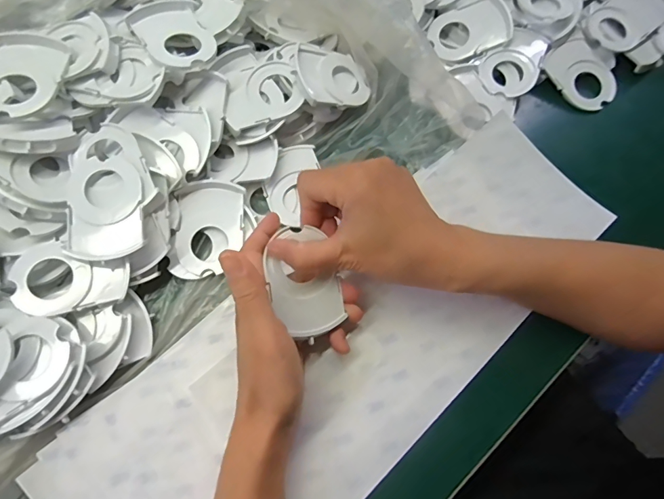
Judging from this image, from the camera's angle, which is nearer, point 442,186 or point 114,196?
point 114,196

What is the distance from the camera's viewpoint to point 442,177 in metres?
0.355

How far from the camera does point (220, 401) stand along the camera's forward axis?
297 mm

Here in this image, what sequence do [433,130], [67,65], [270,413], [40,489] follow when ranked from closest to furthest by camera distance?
[270,413] < [40,489] < [67,65] < [433,130]

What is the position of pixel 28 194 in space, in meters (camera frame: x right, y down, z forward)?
(-0.221, -0.040, 0.289)

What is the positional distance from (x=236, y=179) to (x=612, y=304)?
29.7cm

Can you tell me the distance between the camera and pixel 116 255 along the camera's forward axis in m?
0.295

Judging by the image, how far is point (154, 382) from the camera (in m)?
0.298

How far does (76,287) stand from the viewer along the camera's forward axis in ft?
0.964

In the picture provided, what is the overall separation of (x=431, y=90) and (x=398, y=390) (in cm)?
25.7

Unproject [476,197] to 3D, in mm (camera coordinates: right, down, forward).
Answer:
(127, -46, 354)

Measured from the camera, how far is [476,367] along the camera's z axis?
0.308 metres

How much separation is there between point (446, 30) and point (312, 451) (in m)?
0.415

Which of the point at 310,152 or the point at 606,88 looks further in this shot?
the point at 606,88

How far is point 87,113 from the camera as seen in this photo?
1.062 feet

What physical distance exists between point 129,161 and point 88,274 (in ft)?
0.297

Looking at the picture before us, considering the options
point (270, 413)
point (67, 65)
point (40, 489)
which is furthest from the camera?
point (67, 65)

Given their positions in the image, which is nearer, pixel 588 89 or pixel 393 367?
pixel 393 367

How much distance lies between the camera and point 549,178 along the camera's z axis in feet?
1.164

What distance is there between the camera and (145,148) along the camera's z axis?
0.316 metres

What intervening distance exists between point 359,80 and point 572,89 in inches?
8.38

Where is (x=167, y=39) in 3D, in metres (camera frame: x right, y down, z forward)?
(-0.137, -0.174, 0.327)
